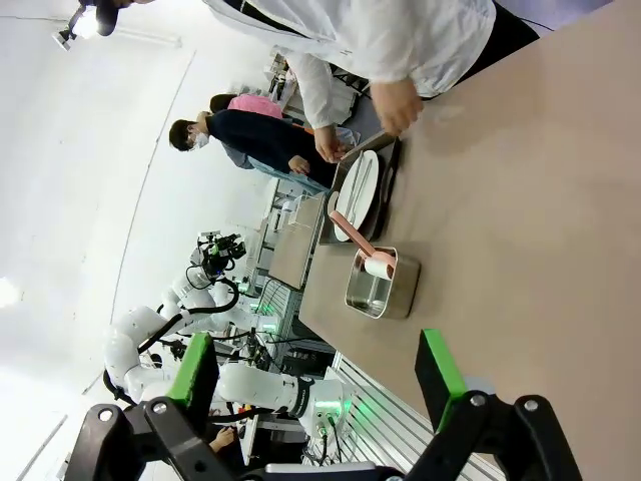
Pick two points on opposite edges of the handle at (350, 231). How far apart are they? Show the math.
Physical size ~ 11.0 cm
Endpoints: (331, 212), (373, 254)
Size in the image = sqrt((373 - 331)**2 + (254 - 212)**2) = 59 px
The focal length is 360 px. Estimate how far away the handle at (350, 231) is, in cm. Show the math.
Depth = focal length * physical size / size in the image = 360 * 11.0 / 59 = 67.1 cm
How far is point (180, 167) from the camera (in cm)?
381.7
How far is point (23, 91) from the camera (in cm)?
298.1
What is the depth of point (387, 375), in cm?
61.9
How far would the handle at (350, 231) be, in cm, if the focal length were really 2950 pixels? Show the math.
Depth = focal length * physical size / size in the image = 2950 * 11.0 / 59 = 550.0 cm
